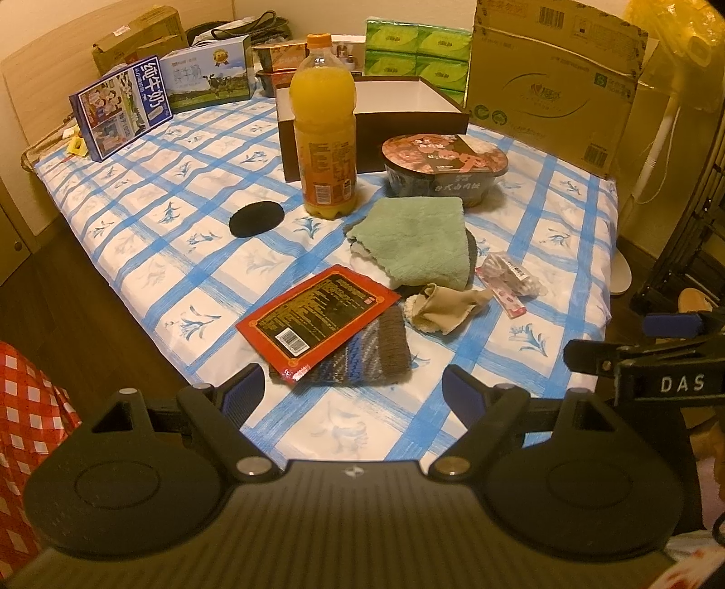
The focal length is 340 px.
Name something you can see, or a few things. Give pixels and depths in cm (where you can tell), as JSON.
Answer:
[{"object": "crumpled beige sock", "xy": [442, 308], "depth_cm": 35.5}, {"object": "cardboard box", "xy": [558, 82], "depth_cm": 54.6}, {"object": "folded green towel", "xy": [415, 240], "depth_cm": 40.8}, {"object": "red flat packet", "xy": [317, 317], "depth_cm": 36.5}, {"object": "clear snack bag", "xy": [510, 279]}, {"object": "open dark box", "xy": [372, 118], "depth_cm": 50.9}]

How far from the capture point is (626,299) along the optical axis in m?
0.99

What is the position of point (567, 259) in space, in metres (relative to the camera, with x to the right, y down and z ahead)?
(0.336, -0.043, 0.453)

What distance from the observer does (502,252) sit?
0.46 metres

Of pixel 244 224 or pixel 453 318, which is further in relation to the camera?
pixel 244 224

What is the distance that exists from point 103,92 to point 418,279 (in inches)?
36.71

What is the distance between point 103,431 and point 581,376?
0.43 metres

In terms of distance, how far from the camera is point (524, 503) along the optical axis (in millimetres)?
45

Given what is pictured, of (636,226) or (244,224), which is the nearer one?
(244,224)

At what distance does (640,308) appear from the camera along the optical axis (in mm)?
931

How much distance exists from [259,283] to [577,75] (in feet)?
2.50

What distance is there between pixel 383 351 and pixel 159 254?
1.213 feet

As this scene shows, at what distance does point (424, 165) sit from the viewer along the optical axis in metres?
0.45

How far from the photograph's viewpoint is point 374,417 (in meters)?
0.32

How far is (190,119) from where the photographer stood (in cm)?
82.3

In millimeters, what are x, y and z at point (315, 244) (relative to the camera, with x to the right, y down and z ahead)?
(-53, -60, 473)

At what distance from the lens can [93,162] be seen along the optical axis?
70.6 cm
